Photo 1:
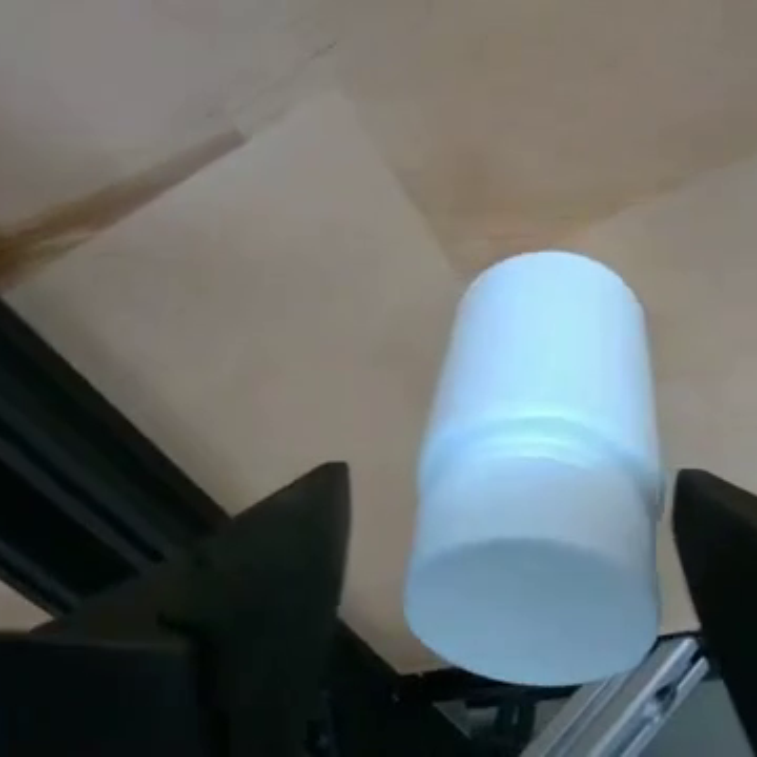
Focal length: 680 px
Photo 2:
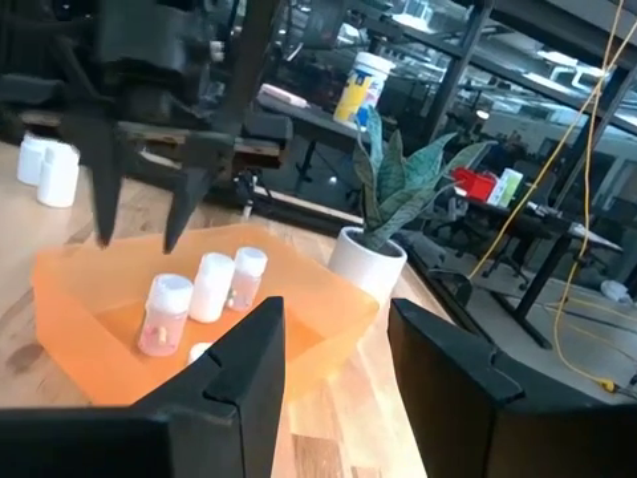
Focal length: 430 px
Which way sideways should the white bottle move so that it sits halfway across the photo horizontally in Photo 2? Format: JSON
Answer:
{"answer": "right"}
